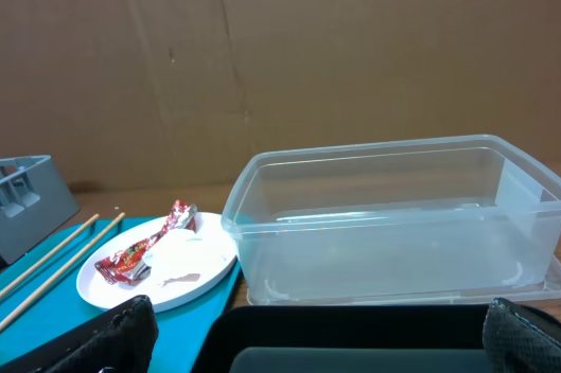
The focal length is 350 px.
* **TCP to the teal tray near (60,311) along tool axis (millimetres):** 207
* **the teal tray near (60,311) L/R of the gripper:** left
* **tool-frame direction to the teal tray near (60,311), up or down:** down
